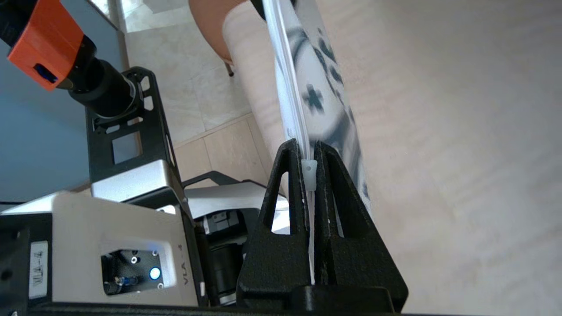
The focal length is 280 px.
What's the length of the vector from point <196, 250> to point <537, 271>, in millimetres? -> Roughly 451 millimetres
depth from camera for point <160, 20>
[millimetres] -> Roughly 1591 millimetres
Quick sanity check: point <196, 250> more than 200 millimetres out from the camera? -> Yep
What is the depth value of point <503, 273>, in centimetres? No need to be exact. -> Roughly 22 centimetres
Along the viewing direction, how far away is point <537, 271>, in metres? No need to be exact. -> Roughly 0.21 metres
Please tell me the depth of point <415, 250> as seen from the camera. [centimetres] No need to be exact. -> Roughly 24 centimetres
